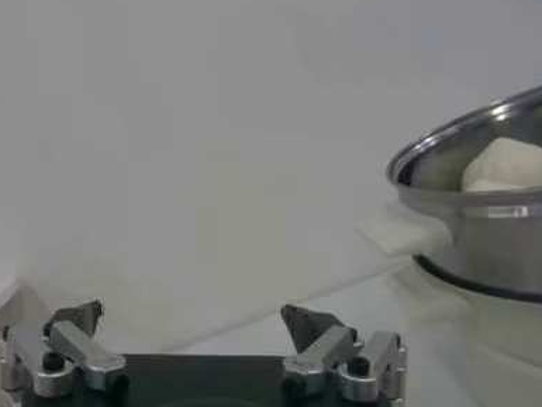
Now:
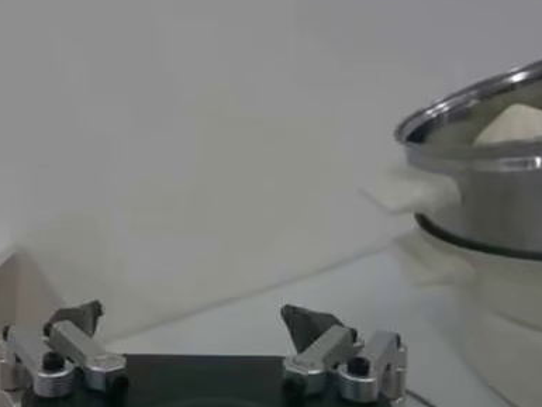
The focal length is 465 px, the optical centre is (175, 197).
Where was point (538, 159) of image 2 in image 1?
[524, 208]
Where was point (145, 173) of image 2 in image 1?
[145, 206]
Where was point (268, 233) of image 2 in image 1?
[268, 259]
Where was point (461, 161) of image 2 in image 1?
[451, 206]
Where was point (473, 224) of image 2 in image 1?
[467, 264]
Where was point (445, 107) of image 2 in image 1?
[432, 141]
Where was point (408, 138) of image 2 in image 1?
[399, 178]
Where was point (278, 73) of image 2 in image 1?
[271, 105]
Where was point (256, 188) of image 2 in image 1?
[255, 216]
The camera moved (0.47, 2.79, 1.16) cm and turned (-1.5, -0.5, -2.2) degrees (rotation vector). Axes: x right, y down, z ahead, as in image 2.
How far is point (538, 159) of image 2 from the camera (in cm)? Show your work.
Match in image 1: (524, 208)
Lens distortion: too large to triangulate
Depth: about 25.1 cm
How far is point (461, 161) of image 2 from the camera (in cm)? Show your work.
Match in image 1: (451, 206)
Lens distortion: small
With the camera's turn undone = (451, 206) rotated by (1.5, 0.5, 2.2) degrees = (456, 205)
Parallax in y = 205 - 161 = 44 px
Pixels from centre = 205 - 197 = 8 px
Depth = (focal length * move down - pixels from centre * move ahead) / parallax = (465 * 2.79 - 8 * 1.16) / 44 = (1297.35 - 9.28) / 44 = 1288.07 / 44 = 29.3 cm
